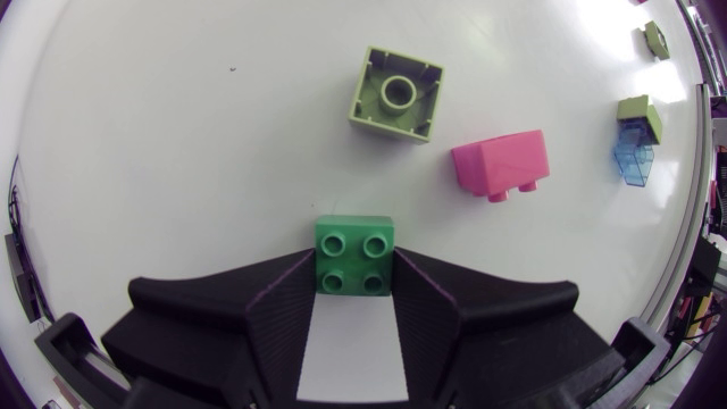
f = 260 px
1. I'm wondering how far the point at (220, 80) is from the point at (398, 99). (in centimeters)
9.2 cm
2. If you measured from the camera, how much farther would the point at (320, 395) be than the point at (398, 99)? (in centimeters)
2.8 cm
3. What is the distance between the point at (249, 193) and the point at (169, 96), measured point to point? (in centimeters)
8.1 cm
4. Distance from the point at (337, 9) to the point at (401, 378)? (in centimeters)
21.4 cm
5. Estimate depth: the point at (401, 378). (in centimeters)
12.5 cm
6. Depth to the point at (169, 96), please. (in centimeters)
11.8 cm
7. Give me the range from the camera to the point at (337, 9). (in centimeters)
11.0 cm
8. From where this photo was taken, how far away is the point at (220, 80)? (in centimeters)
11.5 cm
